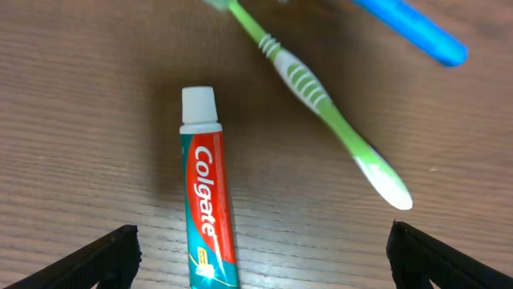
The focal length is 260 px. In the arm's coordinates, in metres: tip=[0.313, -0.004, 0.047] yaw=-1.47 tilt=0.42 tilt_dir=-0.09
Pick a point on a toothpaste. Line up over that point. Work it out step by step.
Toothpaste: pixel (207, 213)
Where the gripper would land: (249, 198)
Gap right in the picture ~ -0.022 m
Gap up in the picture ~ -0.003 m
Picture right, in the arm's axes = (cos(yaw), sin(yaw)) = (cos(-1.47), sin(-1.47)) = (0.101, -0.995)
Picture up, in the arm's axes = (-sin(yaw), cos(yaw)) = (0.995, 0.101)
Move = gap right * picture right + gap up * picture up = -0.022 * (0.101, -0.995) + (-0.003) * (0.995, 0.101) = (-0.005, 0.022) m
New position = tip + move = (0.313, -0.004) + (-0.005, 0.022) = (0.308, 0.018) m
Distance to move = sqrt((-0.005)**2 + 0.022**2) = 0.023 m
Lined up before moving (within 0.02 m)? 0.023 >= 0.02, so no
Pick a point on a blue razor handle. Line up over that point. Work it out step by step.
Blue razor handle: pixel (417, 32)
Where the gripper would land: (249, 198)
Gap right in the picture ~ 0.092 m
Gap up in the picture ~ 0.094 m
Picture right, in the arm's axes = (cos(yaw), sin(yaw)) = (cos(-1.47), sin(-1.47)) = (0.101, -0.995)
Picture up, in the arm's axes = (-sin(yaw), cos(yaw)) = (0.995, 0.101)
Move = gap right * picture right + gap up * picture up = 0.092 * (0.101, -0.995) + 0.094 * (0.995, 0.101) = (0.103, -0.082) m
New position = tip + move = (0.313, -0.004) + (0.103, -0.082) = (0.416, -0.086) m
Distance to move = sqrt(0.103**2 + (-0.082)**2) = 0.132 m
Lined up before moving (within 0.02 m)? 0.132 >= 0.02, so no
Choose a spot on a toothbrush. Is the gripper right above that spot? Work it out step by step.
Toothbrush: pixel (321, 112)
Where the gripper would land: (249, 198)
Gap right in the picture ~ 0.039 m
Gap up in the picture ~ 0.049 m
Picture right, in the arm's axes = (cos(yaw), sin(yaw)) = (cos(-1.47), sin(-1.47)) = (0.101, -0.995)
Picture up, in the arm's axes = (-sin(yaw), cos(yaw)) = (0.995, 0.101)
Move = gap right * picture right + gap up * picture up = 0.039 * (0.101, -0.995) + 0.049 * (0.995, 0.101) = (0.053, -0.034) m
New position = tip + move = (0.313, -0.004) + (0.053, -0.034) = (0.366, -0.038) m
Distance to move = sqrt(0.053**2 + (-0.034)**2) = 0.063 m
Lined up (within 0.02 m)? 0.063 >= 0.02, so no
